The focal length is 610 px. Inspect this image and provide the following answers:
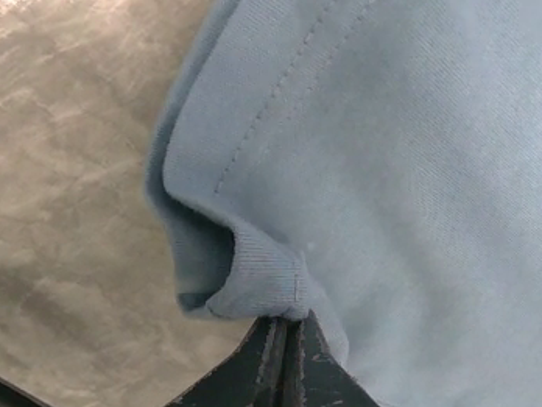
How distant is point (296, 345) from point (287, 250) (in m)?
0.044

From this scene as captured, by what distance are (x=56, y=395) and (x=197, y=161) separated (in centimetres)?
7.8

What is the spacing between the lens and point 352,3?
0.434 feet

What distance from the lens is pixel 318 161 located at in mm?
149

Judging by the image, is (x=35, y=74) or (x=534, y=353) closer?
(x=35, y=74)

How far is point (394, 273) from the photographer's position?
0.167 meters

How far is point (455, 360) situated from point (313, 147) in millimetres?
87

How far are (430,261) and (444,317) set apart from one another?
22mm

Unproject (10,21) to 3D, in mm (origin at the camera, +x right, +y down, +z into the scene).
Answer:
(-50, -35, 123)

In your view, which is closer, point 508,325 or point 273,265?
point 273,265

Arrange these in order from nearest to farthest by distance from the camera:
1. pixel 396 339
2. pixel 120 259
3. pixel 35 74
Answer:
pixel 35 74 < pixel 120 259 < pixel 396 339

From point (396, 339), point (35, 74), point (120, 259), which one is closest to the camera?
point (35, 74)

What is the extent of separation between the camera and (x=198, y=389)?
0.092 meters

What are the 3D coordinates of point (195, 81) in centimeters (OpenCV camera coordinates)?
(-1.6, -2.6, 13.5)

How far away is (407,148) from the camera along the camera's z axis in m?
0.150

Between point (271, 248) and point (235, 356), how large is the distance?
0.150 ft

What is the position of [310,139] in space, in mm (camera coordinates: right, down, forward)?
(10, -15, 146)

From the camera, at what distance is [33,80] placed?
5.07 inches

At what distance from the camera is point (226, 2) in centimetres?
12.8

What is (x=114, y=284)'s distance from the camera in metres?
0.153

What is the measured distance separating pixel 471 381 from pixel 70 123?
14.2 cm

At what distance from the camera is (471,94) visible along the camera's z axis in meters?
0.146

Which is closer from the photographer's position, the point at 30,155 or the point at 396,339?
the point at 30,155
